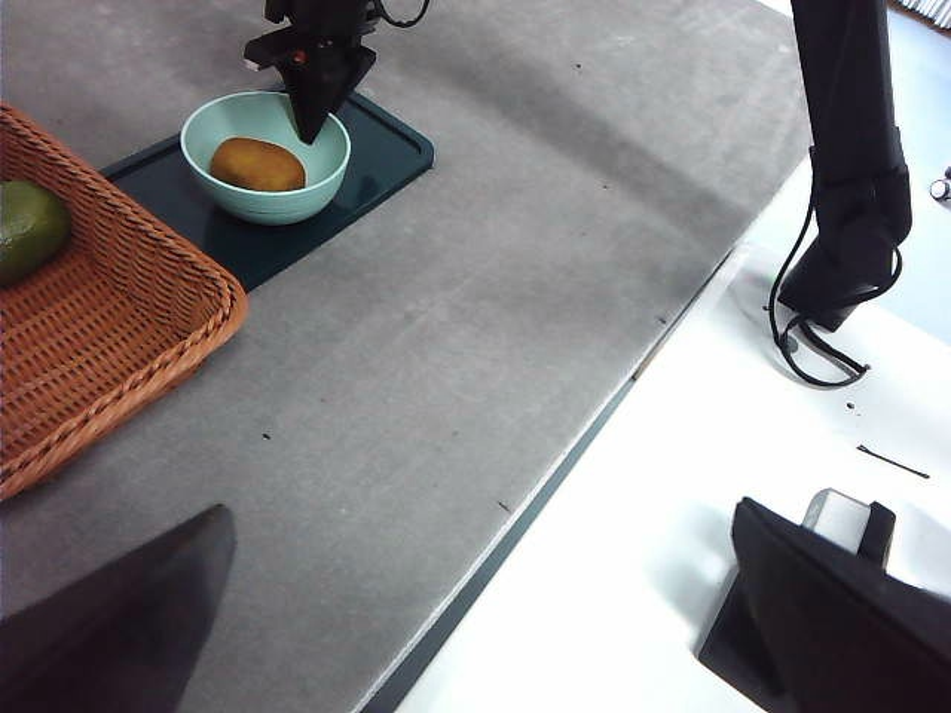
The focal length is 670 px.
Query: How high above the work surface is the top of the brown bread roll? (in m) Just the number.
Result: 0.051
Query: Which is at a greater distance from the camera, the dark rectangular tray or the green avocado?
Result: dark rectangular tray
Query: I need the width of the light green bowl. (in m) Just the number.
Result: 0.119
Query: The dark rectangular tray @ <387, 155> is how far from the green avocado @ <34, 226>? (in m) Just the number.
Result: 0.283
